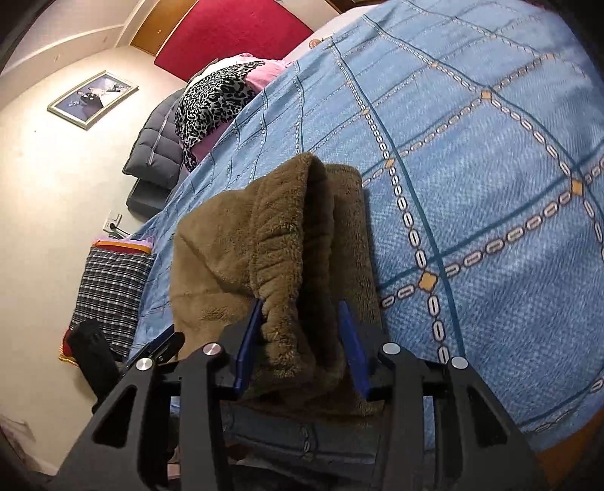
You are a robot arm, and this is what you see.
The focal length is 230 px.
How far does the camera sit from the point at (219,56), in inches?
89.6 inches.
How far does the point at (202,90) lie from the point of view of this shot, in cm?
102.6 centimeters.
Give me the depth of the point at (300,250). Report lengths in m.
0.132 meters.
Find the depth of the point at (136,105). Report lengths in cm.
161.9 centimeters.
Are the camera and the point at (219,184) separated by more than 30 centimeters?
Yes.
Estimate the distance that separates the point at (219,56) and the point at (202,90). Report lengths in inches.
87.8 inches.
